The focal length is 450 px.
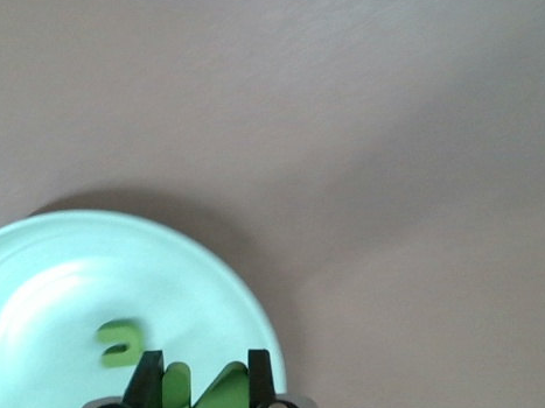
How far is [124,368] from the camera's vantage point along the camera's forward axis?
210 millimetres

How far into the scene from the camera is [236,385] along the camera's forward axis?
0.441 feet

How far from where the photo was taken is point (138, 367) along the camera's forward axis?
14.0 cm

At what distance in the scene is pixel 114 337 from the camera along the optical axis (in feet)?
0.661

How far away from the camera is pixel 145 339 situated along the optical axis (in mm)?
205

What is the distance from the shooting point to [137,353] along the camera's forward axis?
20.2cm
